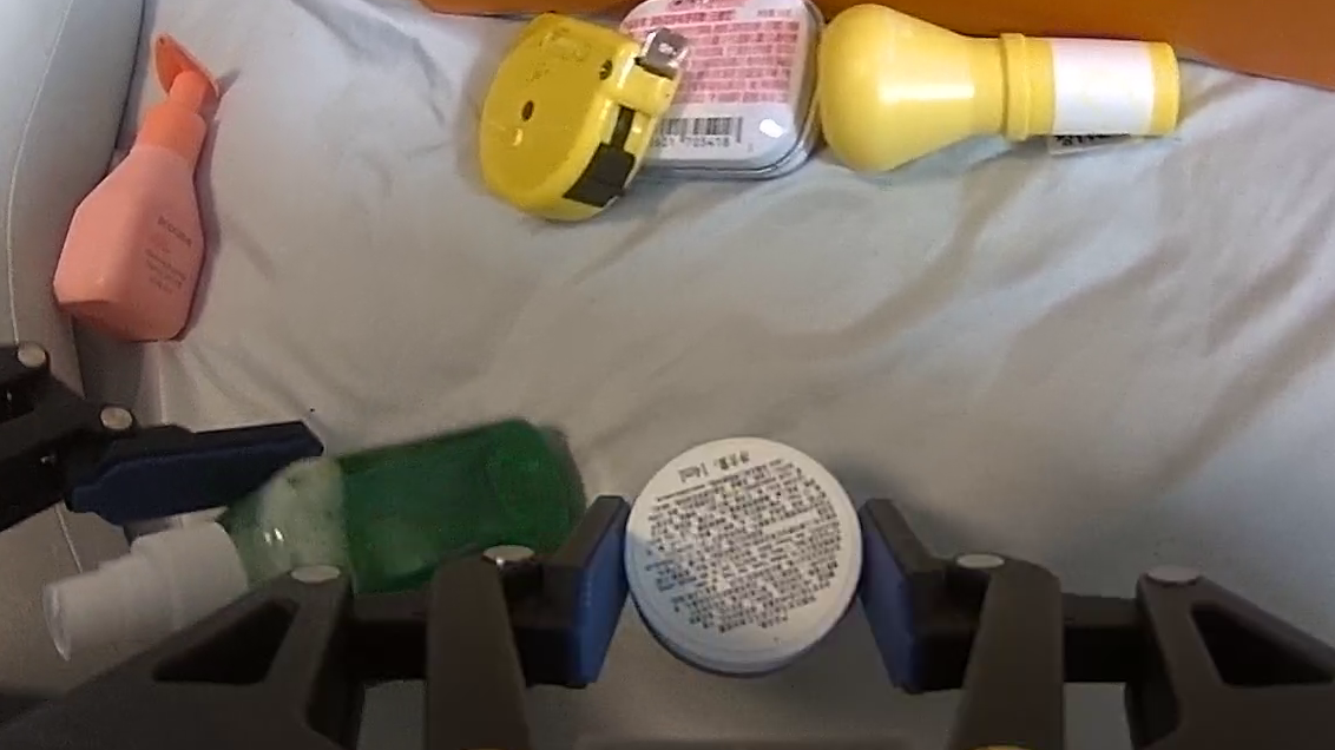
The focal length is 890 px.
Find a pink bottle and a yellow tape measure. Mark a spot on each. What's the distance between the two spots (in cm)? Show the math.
Pink bottle: at (142, 245), depth ≈ 23.4 cm
Yellow tape measure: at (557, 127), depth ≈ 19.6 cm
Difference in the image plane ≈ 15.0 cm
Depth difference = 23.4 − 19.6 = 3.8 cm
Distance = √(difference in the image plane² + depth difference²) = √(15.0² + 3.8²) = 15.5 cm
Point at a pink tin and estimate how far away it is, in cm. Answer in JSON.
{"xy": [727, 79], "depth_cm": 19.8}
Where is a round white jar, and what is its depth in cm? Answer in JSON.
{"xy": [745, 565], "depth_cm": 11.9}
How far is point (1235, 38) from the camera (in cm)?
16.7
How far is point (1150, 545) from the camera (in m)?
0.160
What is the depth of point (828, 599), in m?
0.116
